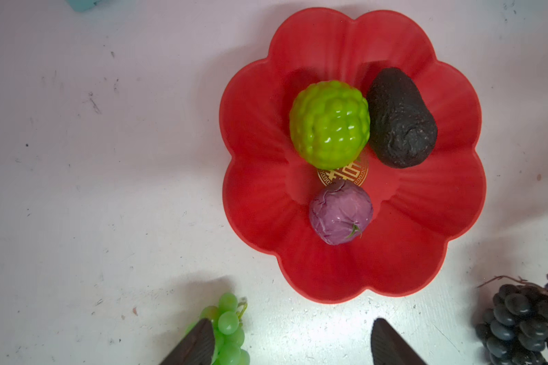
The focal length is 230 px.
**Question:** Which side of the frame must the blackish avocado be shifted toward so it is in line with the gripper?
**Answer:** left

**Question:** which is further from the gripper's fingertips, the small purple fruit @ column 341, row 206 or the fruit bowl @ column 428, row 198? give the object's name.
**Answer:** the fruit bowl

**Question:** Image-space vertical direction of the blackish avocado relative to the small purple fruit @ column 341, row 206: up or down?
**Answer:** up

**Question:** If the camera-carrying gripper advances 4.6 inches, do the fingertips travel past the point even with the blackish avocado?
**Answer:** no

